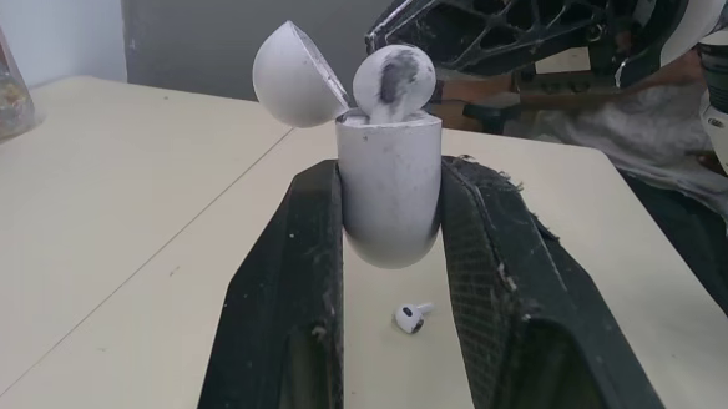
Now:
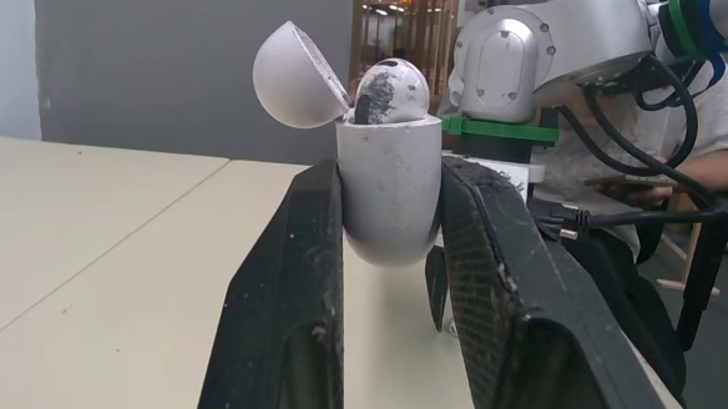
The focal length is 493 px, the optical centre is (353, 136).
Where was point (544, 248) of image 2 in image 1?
on the gripper
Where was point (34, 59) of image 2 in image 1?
[118, 0]
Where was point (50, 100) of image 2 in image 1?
[134, 41]
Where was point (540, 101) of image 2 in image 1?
moved
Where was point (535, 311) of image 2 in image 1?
on the gripper
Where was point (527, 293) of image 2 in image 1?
on the gripper
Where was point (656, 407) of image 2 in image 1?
on the gripper
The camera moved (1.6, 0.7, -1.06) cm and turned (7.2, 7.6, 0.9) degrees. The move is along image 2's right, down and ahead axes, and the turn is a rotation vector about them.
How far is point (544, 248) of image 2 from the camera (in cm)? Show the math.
Match in image 1: it moves with the camera, so can't triangulate
Depth ≈ 6.7 cm
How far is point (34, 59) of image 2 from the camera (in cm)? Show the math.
Match in image 1: (118, 0)
Lens distortion: small
Corrected for the turn = (118, 0) rotated by (-7.2, -7.6, -0.9) degrees = (38, 62)
Shift in x = 38 - 34 = 4 px, too small to triangulate
Depth ≈ 86.6 cm
